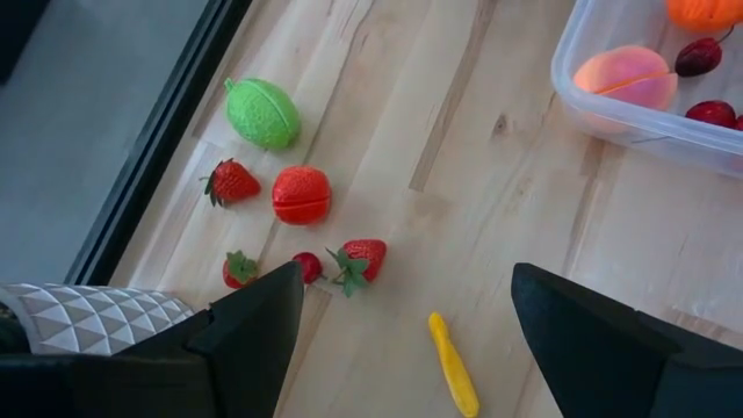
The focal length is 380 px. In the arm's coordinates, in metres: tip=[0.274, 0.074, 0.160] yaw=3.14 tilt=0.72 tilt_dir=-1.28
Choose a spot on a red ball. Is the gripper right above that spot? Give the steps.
Red ball: at (301, 194)
Where the gripper would land: (448, 314)
Error right in the image ≈ -0.095 m
Error up in the image ≈ 0.082 m
Image right, in the arm's axes = (cos(yaw), sin(yaw)) = (cos(3.14), sin(3.14)) = (-1.000, 0.002)
Image up, in the arm's axes = (-sin(yaw), cos(yaw)) = (-0.002, -1.000)
Move = error right × image right + error up × image up = -0.095 × (-1.000, 0.002) + 0.082 × (-0.002, -1.000) = (0.095, -0.082) m
New position = tip + move = (0.274, 0.074) + (0.095, -0.082) = (0.369, -0.008) m
Length of the move = √(0.095² + (-0.082)²) = 0.125 m
Lined up (within 0.02 m)? 0.125 ≥ 0.02, so no
